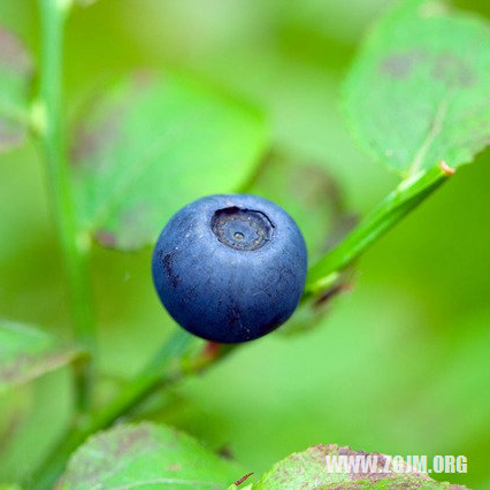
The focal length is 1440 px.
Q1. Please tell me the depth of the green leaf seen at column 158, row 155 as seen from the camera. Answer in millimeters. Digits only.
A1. 92

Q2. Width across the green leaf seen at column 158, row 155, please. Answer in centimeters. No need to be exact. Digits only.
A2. 1

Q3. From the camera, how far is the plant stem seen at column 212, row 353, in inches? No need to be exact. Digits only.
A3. 3

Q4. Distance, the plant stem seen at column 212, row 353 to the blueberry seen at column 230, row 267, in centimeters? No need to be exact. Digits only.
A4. 1

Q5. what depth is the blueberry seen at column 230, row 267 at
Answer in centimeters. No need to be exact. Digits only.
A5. 7

